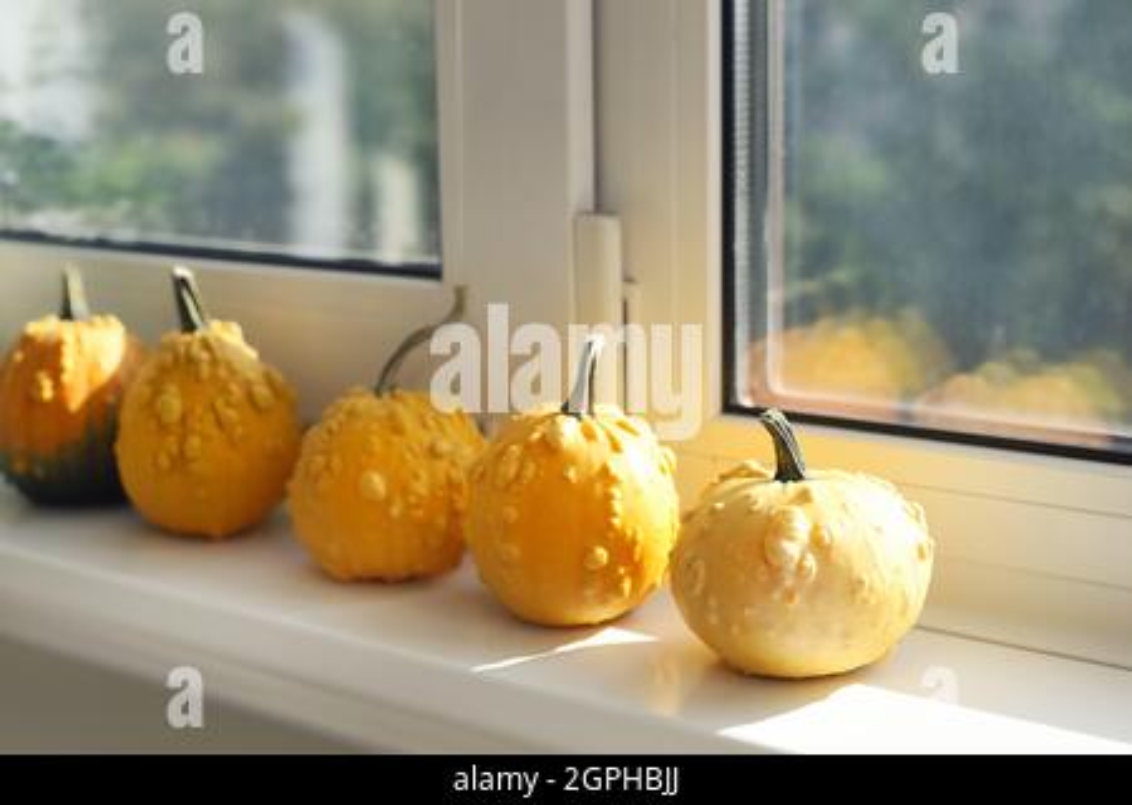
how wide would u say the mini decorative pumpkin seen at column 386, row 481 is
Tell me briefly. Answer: I'd say 7.0 centimetres.
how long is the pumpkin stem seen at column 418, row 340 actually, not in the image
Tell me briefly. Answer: Best guess, 6.0 centimetres.
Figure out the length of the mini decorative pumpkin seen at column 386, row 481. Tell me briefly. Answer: 12.4 centimetres, roughly.
